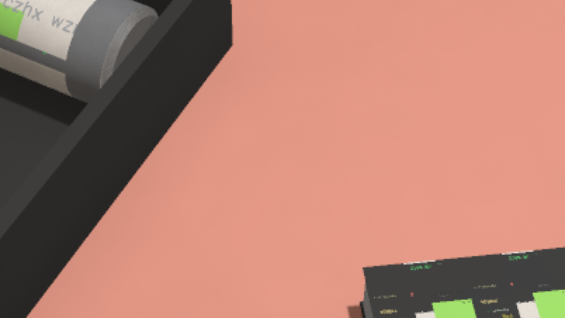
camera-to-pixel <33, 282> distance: 651 mm.
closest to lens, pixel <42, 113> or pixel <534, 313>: Pixel <534, 313>.
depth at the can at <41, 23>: 713 mm.
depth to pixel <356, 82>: 770 mm.
